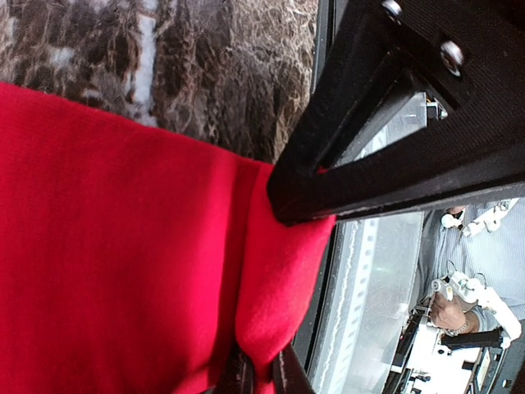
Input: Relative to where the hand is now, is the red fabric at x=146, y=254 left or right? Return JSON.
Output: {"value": "left"}
